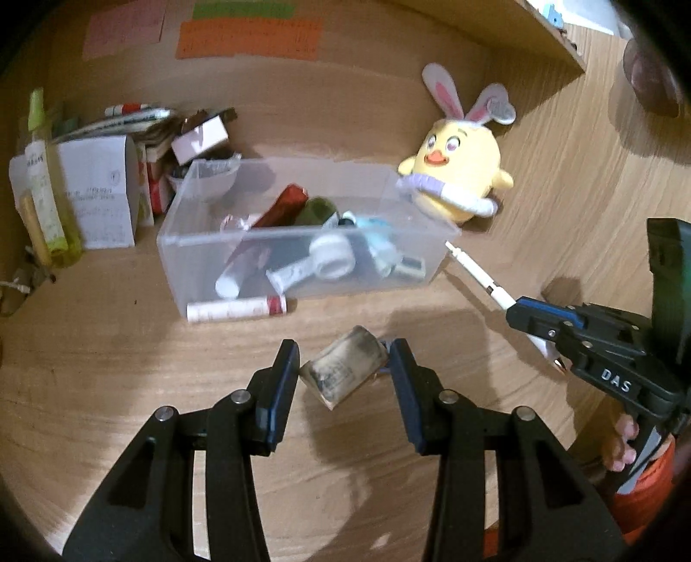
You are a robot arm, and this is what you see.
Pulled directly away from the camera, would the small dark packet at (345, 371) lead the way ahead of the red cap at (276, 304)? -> No
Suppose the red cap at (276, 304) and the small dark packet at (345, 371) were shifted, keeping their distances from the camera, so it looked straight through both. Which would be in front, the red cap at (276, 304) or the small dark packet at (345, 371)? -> The small dark packet
